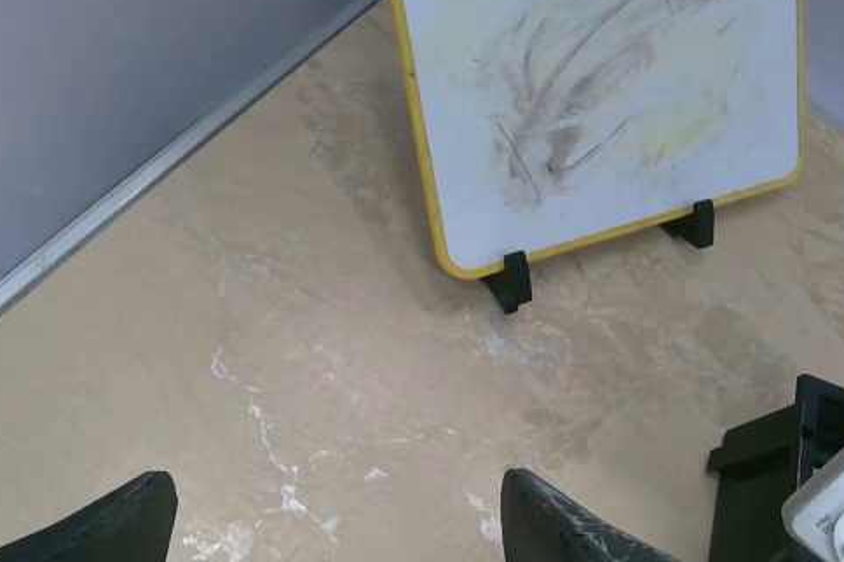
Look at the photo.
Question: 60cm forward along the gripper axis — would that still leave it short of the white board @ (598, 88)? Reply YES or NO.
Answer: NO

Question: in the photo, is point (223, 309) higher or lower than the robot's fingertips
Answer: higher

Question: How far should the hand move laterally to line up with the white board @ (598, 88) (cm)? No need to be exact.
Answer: 15cm to the right

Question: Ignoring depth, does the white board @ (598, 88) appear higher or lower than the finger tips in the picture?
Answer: higher

